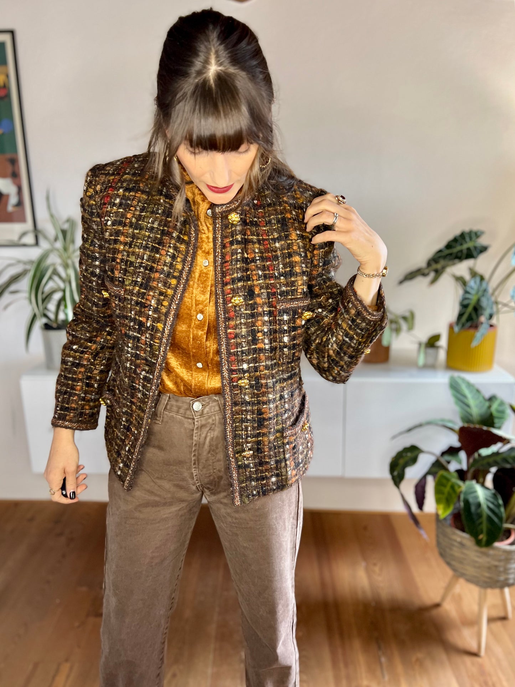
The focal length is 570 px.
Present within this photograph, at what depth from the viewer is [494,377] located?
2.18 metres

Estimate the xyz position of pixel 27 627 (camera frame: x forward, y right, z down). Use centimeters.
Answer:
(192, -77, 95)

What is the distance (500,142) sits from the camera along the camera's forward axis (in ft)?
7.38

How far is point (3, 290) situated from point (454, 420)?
1.84m

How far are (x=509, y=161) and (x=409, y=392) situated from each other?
1.00m

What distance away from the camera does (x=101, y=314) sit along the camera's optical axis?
3.70ft

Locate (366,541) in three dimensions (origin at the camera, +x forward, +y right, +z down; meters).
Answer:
(2.41, 0.46, 0.83)

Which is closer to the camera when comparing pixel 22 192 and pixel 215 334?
pixel 215 334

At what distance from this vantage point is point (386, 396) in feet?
7.31

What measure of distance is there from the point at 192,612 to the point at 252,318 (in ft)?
4.54

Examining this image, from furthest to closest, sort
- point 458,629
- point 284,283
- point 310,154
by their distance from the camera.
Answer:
1. point 310,154
2. point 458,629
3. point 284,283

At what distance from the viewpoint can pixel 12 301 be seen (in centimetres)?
250

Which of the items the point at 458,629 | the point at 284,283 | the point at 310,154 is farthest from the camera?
the point at 310,154

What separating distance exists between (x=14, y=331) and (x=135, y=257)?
1724 millimetres

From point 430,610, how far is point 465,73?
1981 millimetres

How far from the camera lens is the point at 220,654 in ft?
5.94

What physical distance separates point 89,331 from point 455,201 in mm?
1722

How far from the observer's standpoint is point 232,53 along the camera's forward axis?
2.88 feet

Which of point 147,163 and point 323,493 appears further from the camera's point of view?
point 323,493

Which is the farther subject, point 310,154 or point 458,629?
point 310,154

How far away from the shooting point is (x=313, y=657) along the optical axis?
1804 mm

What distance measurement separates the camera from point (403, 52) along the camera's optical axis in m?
2.18

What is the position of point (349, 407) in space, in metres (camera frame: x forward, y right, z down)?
(2.26, 0.36, 0.25)
